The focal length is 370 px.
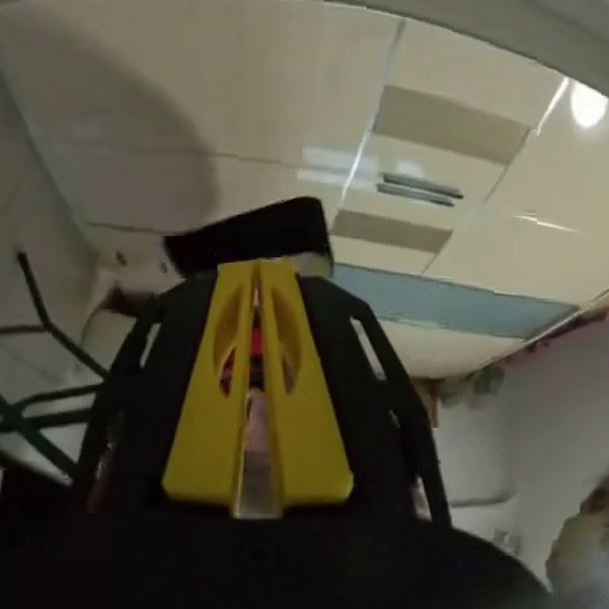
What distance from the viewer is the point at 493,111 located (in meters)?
0.935

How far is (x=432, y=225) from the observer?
1470 millimetres

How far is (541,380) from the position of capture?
3.215 m

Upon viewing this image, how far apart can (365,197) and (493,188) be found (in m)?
0.474

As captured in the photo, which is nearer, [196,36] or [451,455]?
[196,36]

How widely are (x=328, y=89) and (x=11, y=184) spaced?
1.177 m

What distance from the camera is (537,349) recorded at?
285.6 centimetres

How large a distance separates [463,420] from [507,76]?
3639 mm

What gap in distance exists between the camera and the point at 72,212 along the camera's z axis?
1.521 m

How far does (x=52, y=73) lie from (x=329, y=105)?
86.5 cm

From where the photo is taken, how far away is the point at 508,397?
12.120 feet

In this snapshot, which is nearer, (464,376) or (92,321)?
(92,321)

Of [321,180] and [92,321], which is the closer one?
[321,180]

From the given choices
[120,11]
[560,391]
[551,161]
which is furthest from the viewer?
[560,391]

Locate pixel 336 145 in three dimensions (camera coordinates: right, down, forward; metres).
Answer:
(0.112, -0.498, 1.124)

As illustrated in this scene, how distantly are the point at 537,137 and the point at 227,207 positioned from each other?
3.756 ft

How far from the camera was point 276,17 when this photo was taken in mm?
734

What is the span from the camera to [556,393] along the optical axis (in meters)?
3.001

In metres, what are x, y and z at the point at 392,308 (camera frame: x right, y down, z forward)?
(0.522, 0.027, 2.203)

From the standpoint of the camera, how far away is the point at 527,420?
11.048ft

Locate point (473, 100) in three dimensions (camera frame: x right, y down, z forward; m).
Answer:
(0.499, -0.555, 0.913)

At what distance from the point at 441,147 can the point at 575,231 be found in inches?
32.16

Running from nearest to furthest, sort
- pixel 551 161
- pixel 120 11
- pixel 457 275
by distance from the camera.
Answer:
pixel 120 11, pixel 551 161, pixel 457 275
